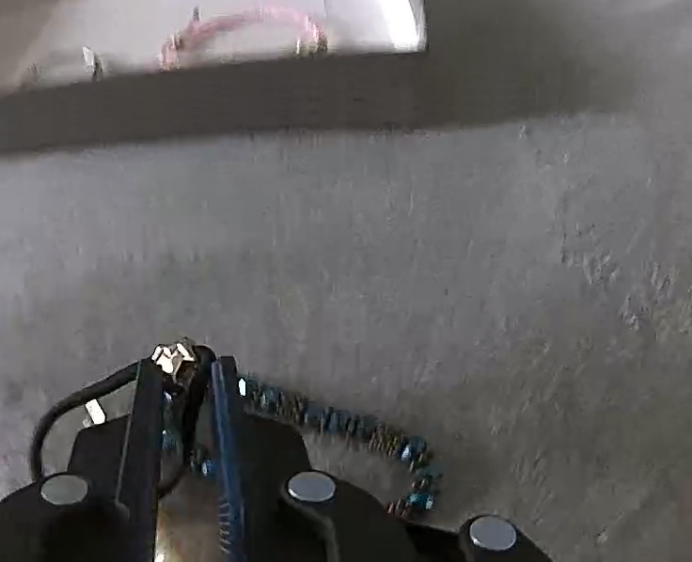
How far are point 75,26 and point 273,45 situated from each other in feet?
0.454

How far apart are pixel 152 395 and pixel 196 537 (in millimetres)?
48

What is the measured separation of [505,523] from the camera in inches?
3.10

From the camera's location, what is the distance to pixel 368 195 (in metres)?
0.203

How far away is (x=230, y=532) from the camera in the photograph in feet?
0.250

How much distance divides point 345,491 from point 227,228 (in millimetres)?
127

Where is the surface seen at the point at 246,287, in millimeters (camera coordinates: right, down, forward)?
(-31, 2, 177)

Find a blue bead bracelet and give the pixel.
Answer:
[337,428]

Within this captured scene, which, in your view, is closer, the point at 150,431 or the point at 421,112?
the point at 150,431

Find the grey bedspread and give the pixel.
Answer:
(610,235)

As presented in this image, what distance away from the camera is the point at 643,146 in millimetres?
220

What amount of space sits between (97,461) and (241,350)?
0.081 m

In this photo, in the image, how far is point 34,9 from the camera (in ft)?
1.068

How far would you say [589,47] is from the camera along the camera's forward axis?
0.272 meters

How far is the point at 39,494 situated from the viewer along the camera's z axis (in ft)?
0.231

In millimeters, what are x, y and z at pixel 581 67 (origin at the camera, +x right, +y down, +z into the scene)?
(123, -100, 259)

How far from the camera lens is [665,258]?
0.599 feet

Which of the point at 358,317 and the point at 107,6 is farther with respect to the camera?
the point at 107,6
